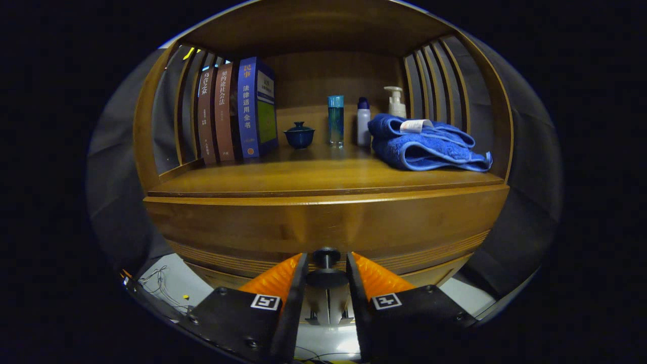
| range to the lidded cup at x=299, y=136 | 33.4 centimeters. |
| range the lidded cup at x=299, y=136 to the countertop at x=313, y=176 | 20.8 centimeters. |
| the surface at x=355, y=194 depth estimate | 13.0 centimeters. |
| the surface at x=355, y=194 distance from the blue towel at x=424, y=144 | 12.3 centimeters. |
